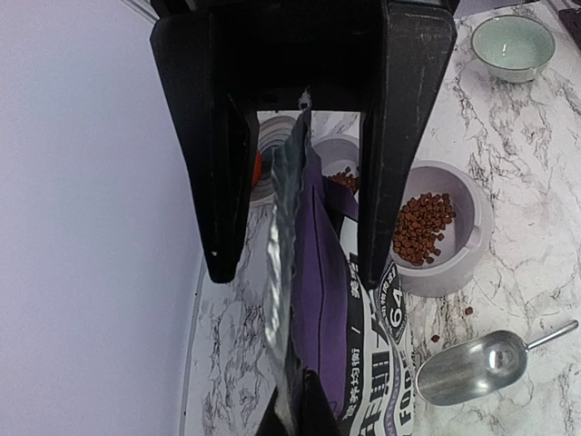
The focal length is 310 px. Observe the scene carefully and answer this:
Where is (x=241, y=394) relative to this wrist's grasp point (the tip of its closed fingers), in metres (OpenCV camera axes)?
(-0.090, 0.220, 0.343)

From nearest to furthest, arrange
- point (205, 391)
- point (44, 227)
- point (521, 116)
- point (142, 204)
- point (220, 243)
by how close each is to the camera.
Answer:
point (220, 243) < point (521, 116) < point (44, 227) < point (205, 391) < point (142, 204)

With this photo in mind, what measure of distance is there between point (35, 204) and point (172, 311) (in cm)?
32.8

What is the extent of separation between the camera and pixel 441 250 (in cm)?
33.3

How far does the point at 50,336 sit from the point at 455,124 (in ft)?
2.28

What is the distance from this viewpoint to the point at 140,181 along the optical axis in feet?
1.74

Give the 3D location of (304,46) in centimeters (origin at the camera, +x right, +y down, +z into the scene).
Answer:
(0.3, -5.6, 8.6)

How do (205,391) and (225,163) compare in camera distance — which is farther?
(205,391)

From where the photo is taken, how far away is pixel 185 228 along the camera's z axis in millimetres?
607

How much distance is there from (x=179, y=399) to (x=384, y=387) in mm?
539

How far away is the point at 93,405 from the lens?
0.39 metres

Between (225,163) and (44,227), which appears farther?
(44,227)

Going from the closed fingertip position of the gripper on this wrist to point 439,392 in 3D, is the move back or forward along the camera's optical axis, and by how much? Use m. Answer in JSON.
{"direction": "forward", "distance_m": 0.141}

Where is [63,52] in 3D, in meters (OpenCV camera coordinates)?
(-0.433, -0.319, 0.391)

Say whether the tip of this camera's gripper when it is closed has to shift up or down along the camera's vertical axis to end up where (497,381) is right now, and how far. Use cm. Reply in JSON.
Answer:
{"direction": "down", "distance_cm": 9.9}

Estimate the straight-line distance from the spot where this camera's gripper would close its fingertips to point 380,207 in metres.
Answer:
0.06

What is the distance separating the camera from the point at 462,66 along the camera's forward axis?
0.39 metres

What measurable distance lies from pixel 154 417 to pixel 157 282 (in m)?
0.28

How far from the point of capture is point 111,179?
481mm

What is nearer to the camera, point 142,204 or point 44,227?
point 44,227

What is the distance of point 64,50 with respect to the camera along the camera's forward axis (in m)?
0.39

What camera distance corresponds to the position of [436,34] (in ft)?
0.21

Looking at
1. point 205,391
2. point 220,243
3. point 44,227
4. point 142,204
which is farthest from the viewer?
point 142,204

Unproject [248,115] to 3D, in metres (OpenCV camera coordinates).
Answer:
(-0.018, -0.041, 0.109)

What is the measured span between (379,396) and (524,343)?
19.8cm

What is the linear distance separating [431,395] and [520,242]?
192 millimetres

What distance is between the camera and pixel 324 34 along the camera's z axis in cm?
7.9
